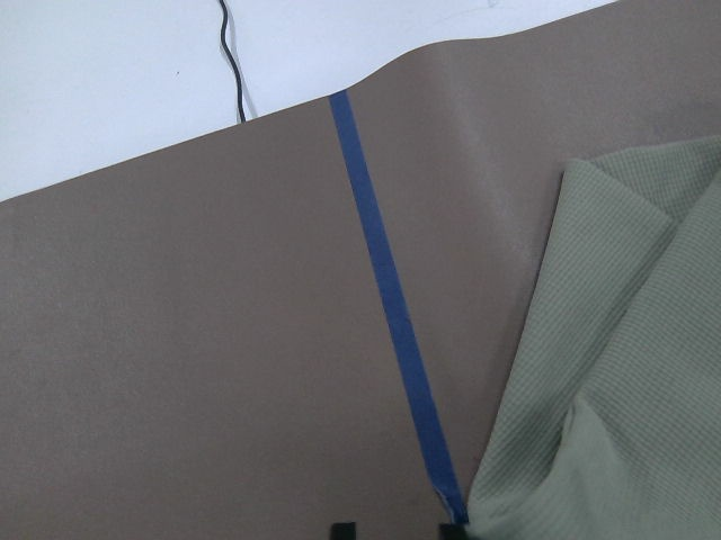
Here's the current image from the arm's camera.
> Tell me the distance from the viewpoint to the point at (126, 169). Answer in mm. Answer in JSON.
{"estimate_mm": 293}
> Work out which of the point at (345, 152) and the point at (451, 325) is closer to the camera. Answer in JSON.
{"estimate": "point at (451, 325)"}
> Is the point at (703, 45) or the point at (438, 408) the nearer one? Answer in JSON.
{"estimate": "point at (438, 408)"}
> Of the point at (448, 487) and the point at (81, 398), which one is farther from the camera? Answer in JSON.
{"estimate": "point at (81, 398)"}
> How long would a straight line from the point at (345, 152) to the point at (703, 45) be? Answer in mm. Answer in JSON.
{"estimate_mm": 178}
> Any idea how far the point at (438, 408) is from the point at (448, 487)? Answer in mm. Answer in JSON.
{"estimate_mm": 30}
